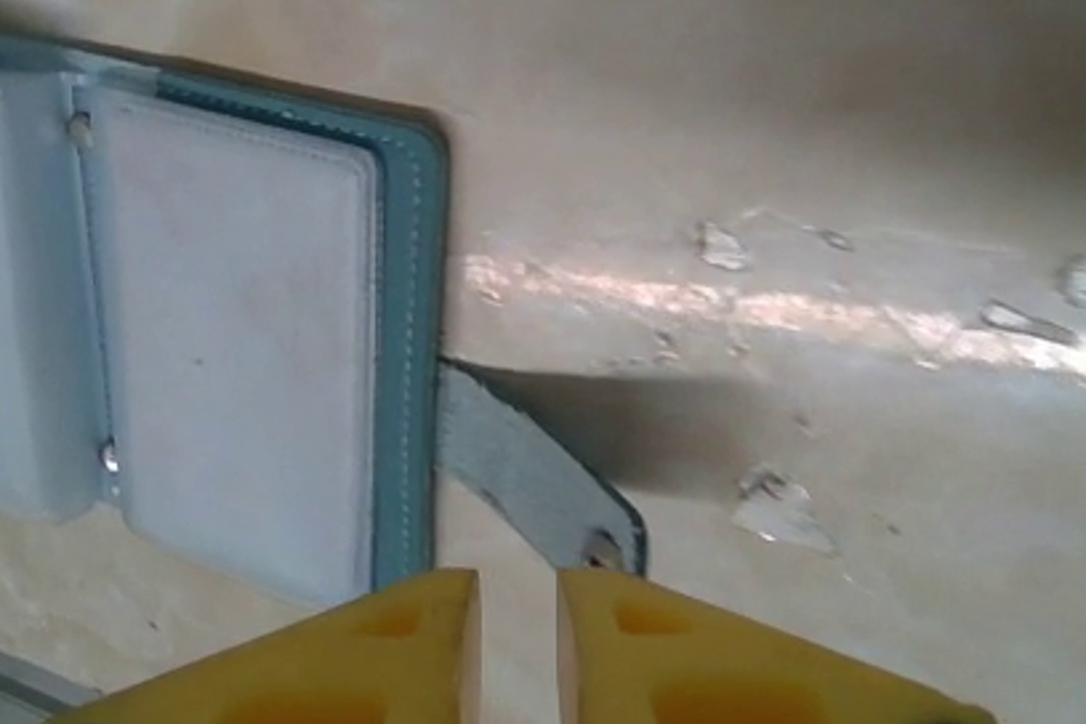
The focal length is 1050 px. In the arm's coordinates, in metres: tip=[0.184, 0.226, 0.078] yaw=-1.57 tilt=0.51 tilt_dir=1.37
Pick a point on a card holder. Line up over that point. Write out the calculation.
Card holder: pixel (235, 344)
Going straight down, the gripper lands at: (747, 320)
Gap right in the image ≈ -0.089 m
Gap up in the image ≈ -0.020 m
Image right, in the arm's axes = (cos(yaw), sin(yaw)) = (cos(-1.57), sin(-1.57)) = (0.001, -1.000)
Image up, in the arm's axes = (-sin(yaw), cos(yaw)) = (1.000, 0.001)
Move = gap right × image right + gap up × image up = -0.089 × (0.001, -1.000) + (-0.020) × (1.000, 0.001) = (-0.020, 0.089) m
Target = tip + move = (0.184, 0.226) + (-0.020, 0.089) = (0.164, 0.315) m
Length of the move = √((-0.020)² + 0.089²) = 0.091 m
Already lined up (within 0.02 m)? 0.091 ≥ 0.02, so no
